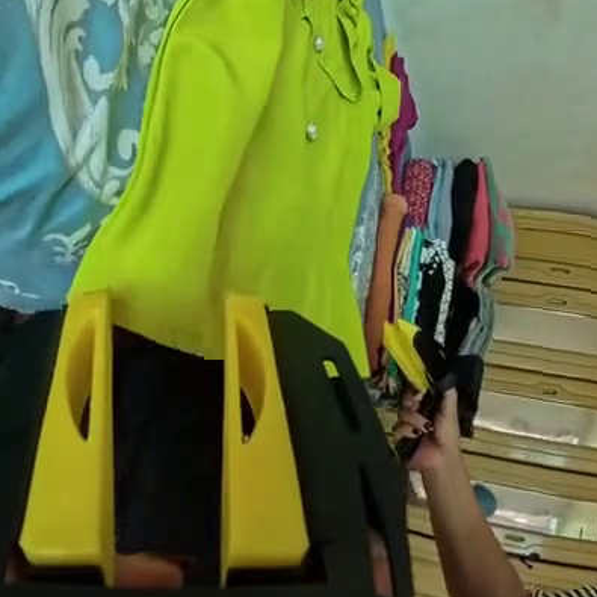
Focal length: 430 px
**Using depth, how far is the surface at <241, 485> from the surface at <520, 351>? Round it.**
about 2.11 m

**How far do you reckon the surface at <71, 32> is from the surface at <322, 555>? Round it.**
about 0.22 m

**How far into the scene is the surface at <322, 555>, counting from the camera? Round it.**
about 0.06 m

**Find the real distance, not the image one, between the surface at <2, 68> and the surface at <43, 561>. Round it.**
about 0.17 m

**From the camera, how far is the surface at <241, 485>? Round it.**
about 0.07 m

